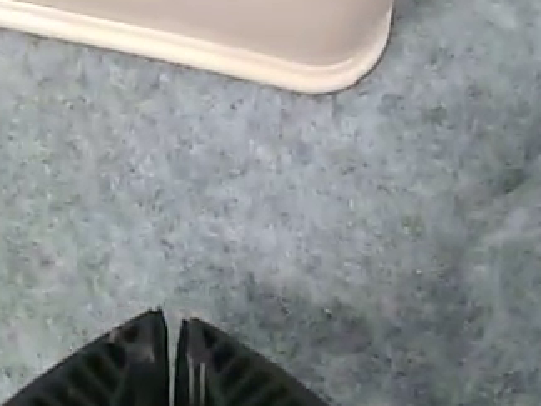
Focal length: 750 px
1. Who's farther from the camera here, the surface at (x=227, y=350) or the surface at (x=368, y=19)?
The surface at (x=368, y=19)
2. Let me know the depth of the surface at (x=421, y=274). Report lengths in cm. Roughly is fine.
Approx. 16 cm
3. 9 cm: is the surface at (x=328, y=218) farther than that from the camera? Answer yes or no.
Yes
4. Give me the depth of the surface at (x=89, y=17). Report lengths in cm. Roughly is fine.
Approx. 16 cm
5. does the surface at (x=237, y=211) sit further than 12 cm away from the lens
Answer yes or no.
Yes
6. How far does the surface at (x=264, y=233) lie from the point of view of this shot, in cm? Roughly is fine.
Approx. 16 cm
